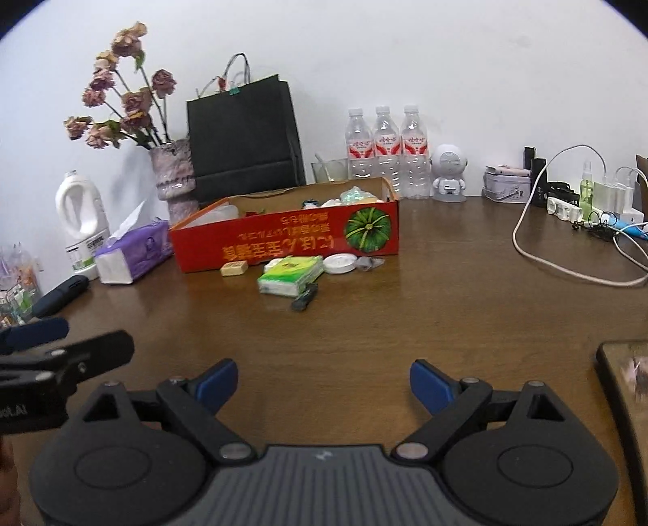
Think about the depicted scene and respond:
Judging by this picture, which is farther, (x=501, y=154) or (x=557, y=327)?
(x=501, y=154)

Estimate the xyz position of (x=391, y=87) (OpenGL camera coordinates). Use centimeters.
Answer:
(15.5, 48.3, -58.3)

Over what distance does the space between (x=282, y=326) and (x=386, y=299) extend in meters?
0.103

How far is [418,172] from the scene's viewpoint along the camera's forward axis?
0.641m

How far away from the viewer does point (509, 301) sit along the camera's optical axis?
0.837ft

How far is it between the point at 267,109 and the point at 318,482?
0.682 metres

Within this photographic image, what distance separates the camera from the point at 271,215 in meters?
0.372

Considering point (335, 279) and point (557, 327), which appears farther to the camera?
point (335, 279)

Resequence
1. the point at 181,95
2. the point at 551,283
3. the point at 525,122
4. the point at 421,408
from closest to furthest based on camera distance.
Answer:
the point at 421,408
the point at 551,283
the point at 525,122
the point at 181,95

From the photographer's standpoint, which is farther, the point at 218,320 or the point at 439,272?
the point at 439,272

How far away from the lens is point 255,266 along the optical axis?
16.17 inches

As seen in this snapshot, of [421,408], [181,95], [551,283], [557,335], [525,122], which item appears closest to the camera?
[421,408]

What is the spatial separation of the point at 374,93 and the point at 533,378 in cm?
68.3

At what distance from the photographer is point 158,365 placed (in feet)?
0.788

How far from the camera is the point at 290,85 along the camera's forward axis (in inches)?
24.28

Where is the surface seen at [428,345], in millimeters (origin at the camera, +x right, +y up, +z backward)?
(80, -42, -223)

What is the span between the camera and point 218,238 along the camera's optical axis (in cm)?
39.6

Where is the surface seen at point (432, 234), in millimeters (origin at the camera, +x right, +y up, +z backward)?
(165, 87, -440)

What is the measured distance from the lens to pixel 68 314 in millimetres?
376

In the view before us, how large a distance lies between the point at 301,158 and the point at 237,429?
66.6 centimetres

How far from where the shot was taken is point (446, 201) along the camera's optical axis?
24.68 inches

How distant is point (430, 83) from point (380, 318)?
62.7 cm

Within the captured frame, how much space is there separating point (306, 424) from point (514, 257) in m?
0.331
